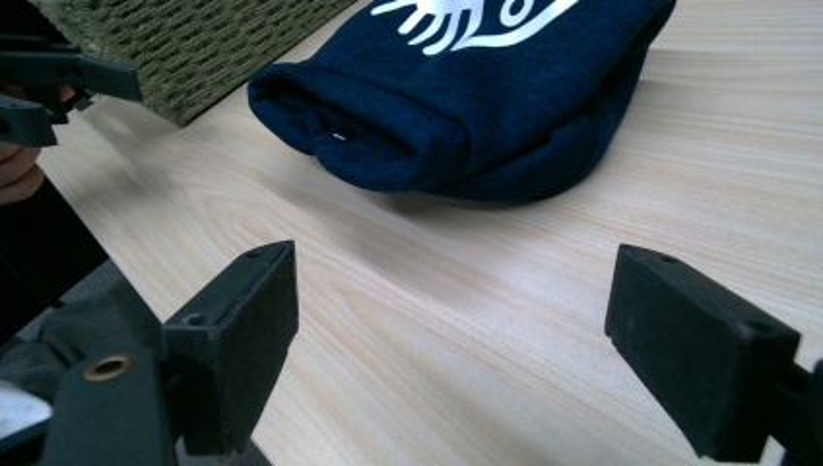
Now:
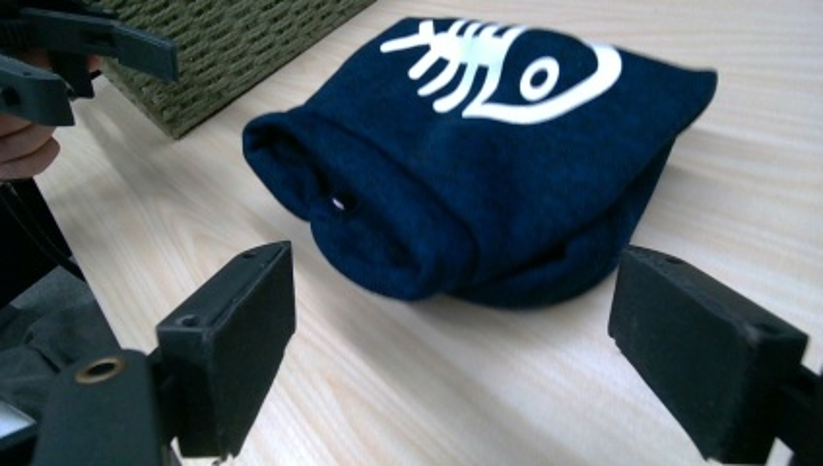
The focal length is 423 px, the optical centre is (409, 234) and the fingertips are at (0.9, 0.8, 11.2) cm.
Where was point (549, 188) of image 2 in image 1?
[532, 89]
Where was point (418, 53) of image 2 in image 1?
[406, 12]
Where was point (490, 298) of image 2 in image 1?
[484, 187]
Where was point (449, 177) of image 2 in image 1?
[439, 87]
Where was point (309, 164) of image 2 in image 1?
[311, 109]
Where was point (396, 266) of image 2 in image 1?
[395, 160]
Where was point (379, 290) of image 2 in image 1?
[381, 184]
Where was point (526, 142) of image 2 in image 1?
[509, 59]
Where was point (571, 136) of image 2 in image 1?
[549, 45]
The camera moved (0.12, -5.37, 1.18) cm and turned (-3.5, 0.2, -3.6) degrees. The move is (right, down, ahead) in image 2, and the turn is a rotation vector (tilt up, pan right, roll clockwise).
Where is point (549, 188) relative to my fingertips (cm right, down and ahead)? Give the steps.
In image 1: (532, 89)
Lens distortion: small
Corrected for the turn = (532, 89) rotated by (3.5, -0.2, 3.6) degrees = (543, 68)
Parallax in y = 68 - 188 = -120 px
Pixels from centre = 68 - 234 = -166 px
Depth = (focal length * move down - pixels from centre * move ahead) / parallax = (423 * (-5.37) - (-166) * 1.18) / (-120) = (-2271.51 - (-195.88)) / (-120) = -2075.63 / (-120) = 17.3 cm
Right of the camera = (x - centre x) * depth / focal length = (549 - 409) * 17.3 / 423 = 5.7 cm
Down from the camera = (y - centre y) * depth / focal length = (188 - 234) * 17.3 / 423 = -1.9 cm
Offset = (right, down, depth) - fingertips = (5.7, -1.9, 17.3) - (0.9, 0.8, 11.2) = (4.8, -2.7, 6.1) cm
Between the fingers? no
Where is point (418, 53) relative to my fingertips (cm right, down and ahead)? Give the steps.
In image 1: (406, 12)
Lens distortion: small
Corrected for the turn = (406, 12) rotated by (3.5, -0.2, 3.6) degrees = (420, -22)
Parallax in y = -22 - 53 = -75 px
Pixels from centre = -22 - 234 = -256 px
Depth = (focal length * move down - pixels from centre * move ahead) / parallax = (423 * (-5.37) - (-256) * 1.18) / (-75) = (-2271.51 - (-302.08)) / (-75) = -1969.43 / (-75) = 26.3 cm
Right of the camera = (x - centre x) * depth / focal length = (418 - 409) * 26.3 / 423 = 0.6 cm
Down from the camera = (y - centre y) * depth / focal length = (53 - 234) * 26.3 / 423 = -11.3 cm
Offset = (right, down, depth) - fingertips = (0.6, -11.3, 26.3) - (0.9, 0.8, 11.2) = (-0.3, -12.1, 15.1) cm
Between the fingers? no
